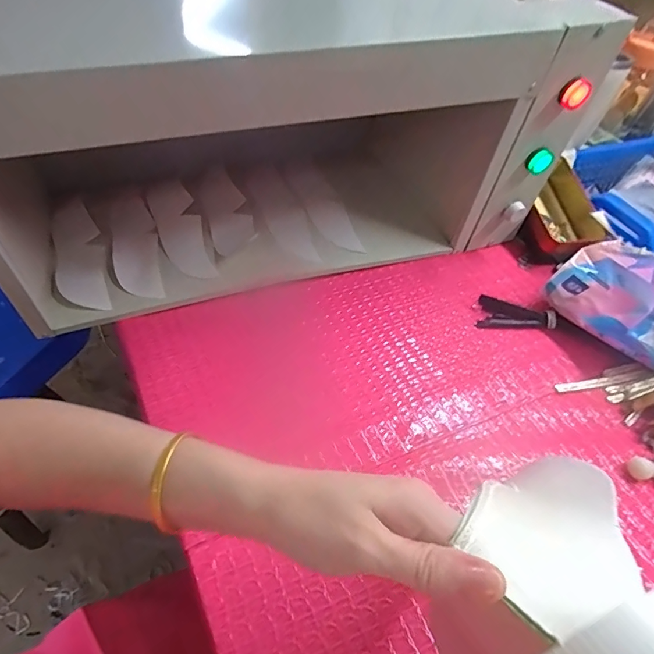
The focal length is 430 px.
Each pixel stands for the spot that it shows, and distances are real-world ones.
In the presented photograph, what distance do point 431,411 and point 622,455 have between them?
19.4 cm

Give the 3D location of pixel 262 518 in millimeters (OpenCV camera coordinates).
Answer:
(-29, 86, 185)

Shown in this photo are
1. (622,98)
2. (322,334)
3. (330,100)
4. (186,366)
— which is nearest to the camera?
(330,100)

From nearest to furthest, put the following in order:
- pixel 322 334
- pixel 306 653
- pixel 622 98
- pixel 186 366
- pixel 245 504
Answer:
1. pixel 245 504
2. pixel 306 653
3. pixel 186 366
4. pixel 322 334
5. pixel 622 98

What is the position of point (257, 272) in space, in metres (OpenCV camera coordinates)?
(-0.097, -0.073, 0.589)

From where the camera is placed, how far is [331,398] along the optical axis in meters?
0.475

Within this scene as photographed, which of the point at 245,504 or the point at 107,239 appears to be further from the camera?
the point at 107,239

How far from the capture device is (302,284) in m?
0.588

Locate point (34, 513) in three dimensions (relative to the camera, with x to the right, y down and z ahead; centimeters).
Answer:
(-73.0, 46.6, 97.2)

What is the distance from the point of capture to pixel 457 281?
62.9 cm

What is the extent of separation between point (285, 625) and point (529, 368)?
38.8 centimetres

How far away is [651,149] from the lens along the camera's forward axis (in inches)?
34.25

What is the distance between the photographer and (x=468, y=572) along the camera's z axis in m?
0.157

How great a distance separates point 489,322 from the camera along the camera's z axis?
0.579 meters

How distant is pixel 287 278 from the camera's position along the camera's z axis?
23.27 inches

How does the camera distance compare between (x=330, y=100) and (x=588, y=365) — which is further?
(x=588, y=365)

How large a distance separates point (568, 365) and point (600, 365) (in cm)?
3.5

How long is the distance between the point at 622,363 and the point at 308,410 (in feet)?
1.227

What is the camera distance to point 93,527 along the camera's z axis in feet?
3.341

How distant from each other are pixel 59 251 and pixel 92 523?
79.5 centimetres

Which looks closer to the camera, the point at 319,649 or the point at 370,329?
the point at 319,649

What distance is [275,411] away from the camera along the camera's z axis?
1.509ft

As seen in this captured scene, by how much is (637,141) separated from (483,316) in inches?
21.67
